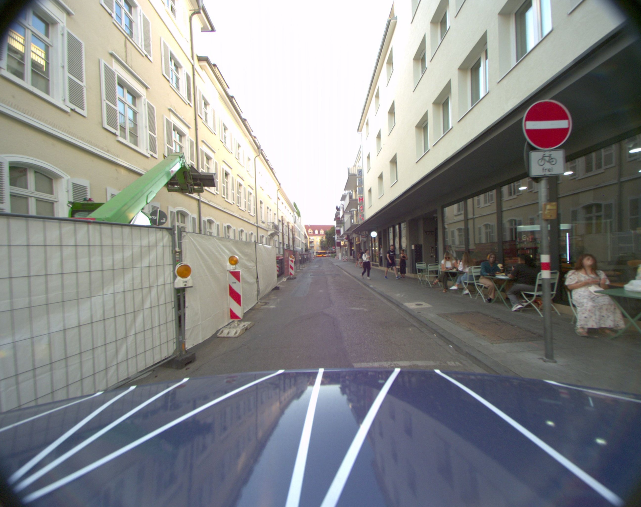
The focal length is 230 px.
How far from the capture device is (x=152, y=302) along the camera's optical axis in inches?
116

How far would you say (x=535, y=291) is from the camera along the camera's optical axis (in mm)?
4479

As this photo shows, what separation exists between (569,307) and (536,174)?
288 centimetres

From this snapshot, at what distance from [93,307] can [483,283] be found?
745cm

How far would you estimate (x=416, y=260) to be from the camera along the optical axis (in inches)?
463

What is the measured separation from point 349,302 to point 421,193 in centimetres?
444

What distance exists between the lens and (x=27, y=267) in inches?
75.3

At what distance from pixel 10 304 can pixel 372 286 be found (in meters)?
10.0

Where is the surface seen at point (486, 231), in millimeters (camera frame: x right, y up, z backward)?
(6411, 934, -8750)

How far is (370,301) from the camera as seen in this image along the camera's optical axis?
761 centimetres

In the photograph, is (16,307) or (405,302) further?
(405,302)

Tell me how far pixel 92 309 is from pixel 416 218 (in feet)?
37.9

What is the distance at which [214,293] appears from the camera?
427 cm

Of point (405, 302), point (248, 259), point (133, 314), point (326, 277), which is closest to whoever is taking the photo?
point (133, 314)

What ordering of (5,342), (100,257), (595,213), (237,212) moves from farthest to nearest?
(237,212), (595,213), (100,257), (5,342)

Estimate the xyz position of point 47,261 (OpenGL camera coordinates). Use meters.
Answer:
(-2.47, -0.04, -2.03)

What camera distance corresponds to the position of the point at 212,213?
47.0 ft

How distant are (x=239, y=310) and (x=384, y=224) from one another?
13952mm

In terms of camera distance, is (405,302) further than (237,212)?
No

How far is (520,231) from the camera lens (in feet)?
28.1

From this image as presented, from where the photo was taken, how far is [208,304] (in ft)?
13.2

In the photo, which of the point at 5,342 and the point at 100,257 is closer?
the point at 5,342

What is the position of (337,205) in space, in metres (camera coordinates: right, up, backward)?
(3.19, 10.35, -46.21)
